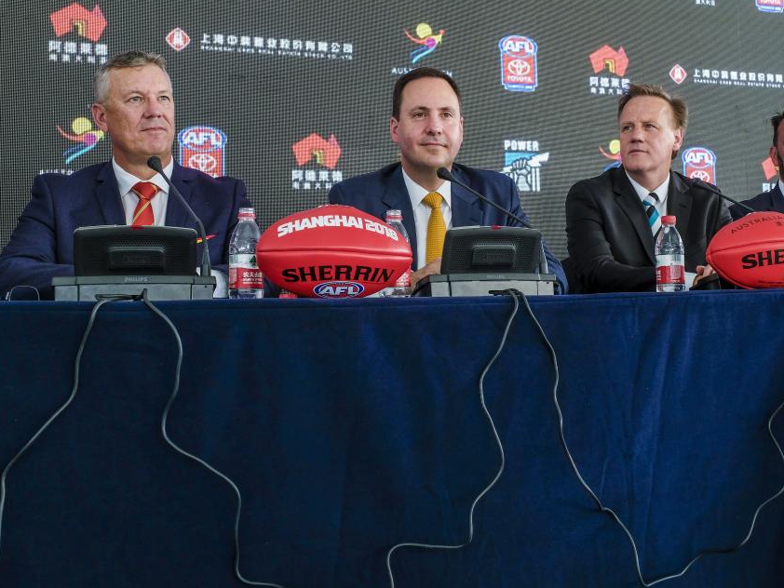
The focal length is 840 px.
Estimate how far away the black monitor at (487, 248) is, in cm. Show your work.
Opposite edges: (443, 250), (544, 250)
Actual span across the view ≈ 15.0 cm
Apparent span = 544 - 443 = 101 px
Depth = focal length · actual span / apparent span = 840 · 15.0 / 101 = 124.8 cm
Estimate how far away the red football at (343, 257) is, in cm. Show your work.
Opposite edges: (255, 252), (412, 252)
Actual span across the view ≈ 21.5 cm
Apparent span = 412 - 255 = 157 px
Depth = focal length · actual span / apparent span = 840 · 21.5 / 157 = 115.0 cm
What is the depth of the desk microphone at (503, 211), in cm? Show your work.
Opposite edges: (439, 167), (547, 268)
Actual span across the view ≈ 26.7 cm
Apparent span = √((547 - 439)² + (268 - 167)²) = 148 px
Depth = focal length · actual span / apparent span = 840 · 26.7 / 148 = 151.5 cm
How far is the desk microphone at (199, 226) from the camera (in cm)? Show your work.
Opposite edges: (155, 156), (213, 276)
Actual span across the view ≈ 22.2 cm
Apparent span = √((213 - 155)² + (276 - 156)²) = 133 px
Depth = focal length · actual span / apparent span = 840 · 22.2 / 133 = 140.2 cm
